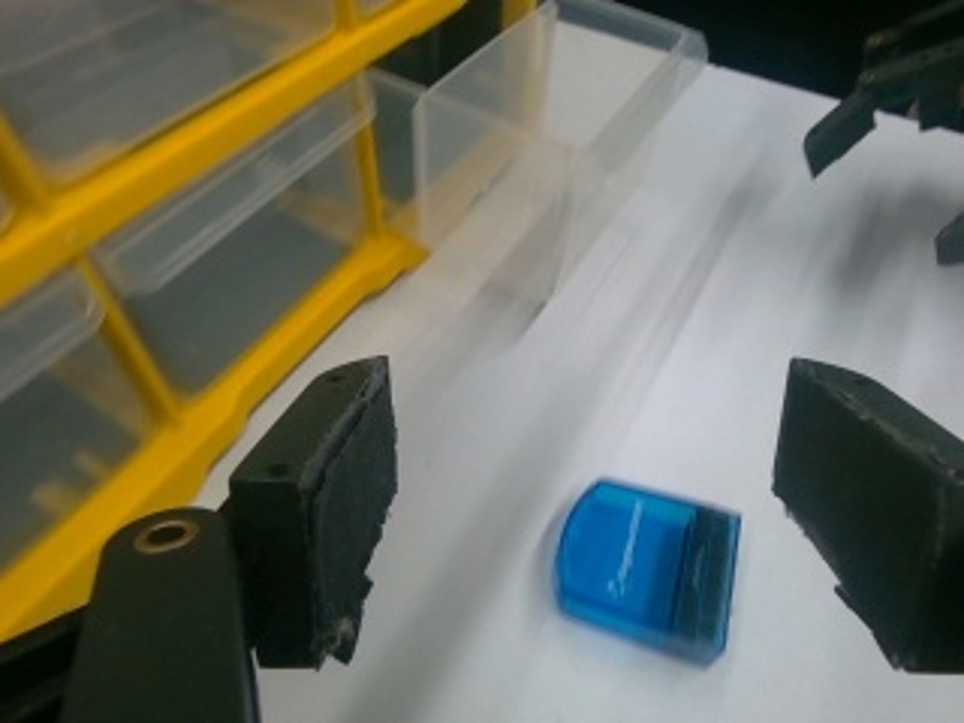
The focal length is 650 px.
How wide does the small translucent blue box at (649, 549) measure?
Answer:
I'd say 5.9 centimetres.
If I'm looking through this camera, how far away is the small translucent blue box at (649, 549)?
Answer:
It's roughly 22.7 centimetres from the lens.
